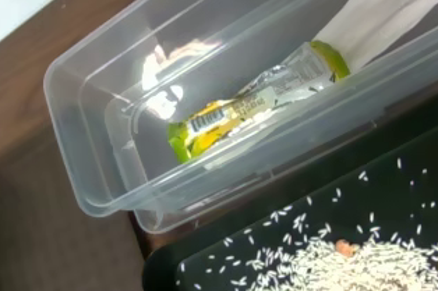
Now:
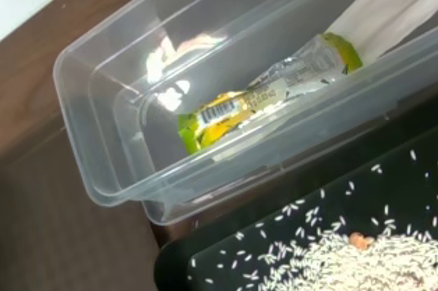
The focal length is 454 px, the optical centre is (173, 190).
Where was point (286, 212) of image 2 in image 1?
[274, 218]
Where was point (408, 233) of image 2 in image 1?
[392, 240]
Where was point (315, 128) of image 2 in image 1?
[302, 136]
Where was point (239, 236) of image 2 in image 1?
[227, 241]
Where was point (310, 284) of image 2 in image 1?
[296, 290]
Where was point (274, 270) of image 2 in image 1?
[261, 276]
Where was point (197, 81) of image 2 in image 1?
[190, 88]
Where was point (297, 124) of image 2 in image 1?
[283, 133]
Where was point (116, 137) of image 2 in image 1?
[107, 146]
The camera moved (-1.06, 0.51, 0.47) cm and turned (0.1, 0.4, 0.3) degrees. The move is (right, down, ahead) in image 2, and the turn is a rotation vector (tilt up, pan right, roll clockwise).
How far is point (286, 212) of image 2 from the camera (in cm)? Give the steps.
Same point in image 1: (274, 218)
Lens distortion: small
With the camera's turn undone = (274, 218) rotated by (-0.1, -0.4, -0.3) degrees = (271, 218)
Disparity in x = 271 - 286 = -15 px
Pixels from centre = 271 - 173 = 98 px
Depth = (focal length · move right - pixels from centre · move ahead) / disparity = (454 · (-1.06) - 98 · 0.47) / (-15) = (-481.24 - 46.06) / (-15) = -527.3 / (-15) = 35.2 cm
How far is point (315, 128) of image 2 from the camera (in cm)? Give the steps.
Same point in image 1: (302, 136)
Lens distortion: small
With the camera's turn undone = (302, 136) rotated by (-0.1, -0.4, -0.3) degrees = (298, 136)
Disparity in x = 298 - 315 = -17 px
Pixels from centre = 298 - 173 = 125 px
Depth = (focal length · move right - pixels from centre · move ahead) / disparity = (454 · (-1.06) - 125 · 0.47) / (-17) = (-481.24 - 58.75) / (-17) = -539.99 / (-17) = 31.8 cm
